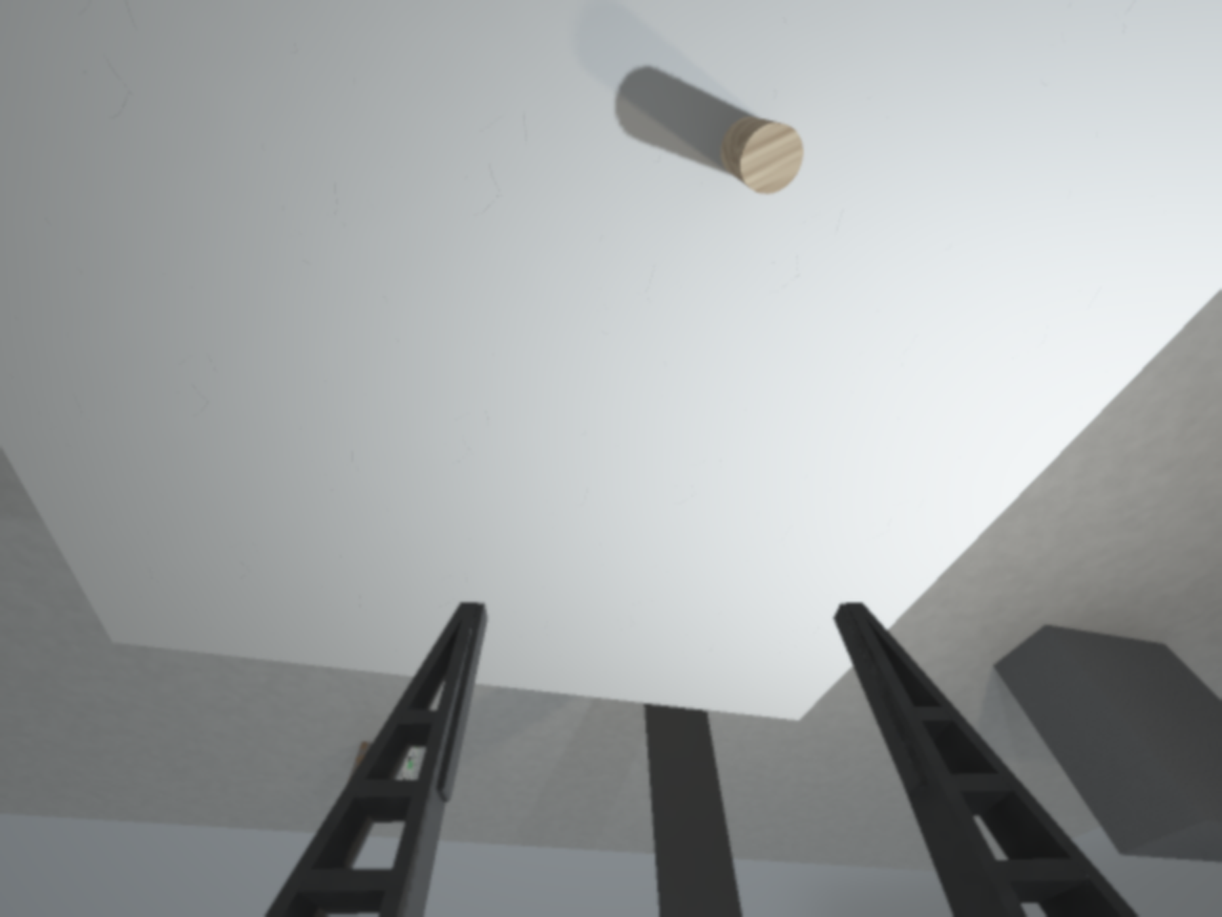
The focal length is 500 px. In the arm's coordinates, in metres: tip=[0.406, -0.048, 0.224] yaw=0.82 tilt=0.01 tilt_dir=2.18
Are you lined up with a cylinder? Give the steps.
Cylinder: at (762, 153)
Where the gripper would land: (622, 274)
Offset right in the image ≈ 0.064 m
Offset up in the image ≈ 0.073 m
Image right, in the arm's axes = (cos(yaw), sin(yaw)) = (cos(0.82), sin(0.82)) = (0.682, 0.731)
Image up, in the arm's axes = (-sin(yaw), cos(yaw)) = (-0.731, 0.682)
Move = offset right · image right + offset up · image up = 0.064 · (0.682, 0.731) + 0.073 · (-0.731, 0.682) = (-0.010, 0.097) m
New position = tip + move = (0.406, -0.048) + (-0.010, 0.097) = (0.396, 0.049) m
Length of the move = √((-0.010)² + 0.097²) = 0.098 m
Lined up (within 0.02 m)? 0.098 ≥ 0.02, so no
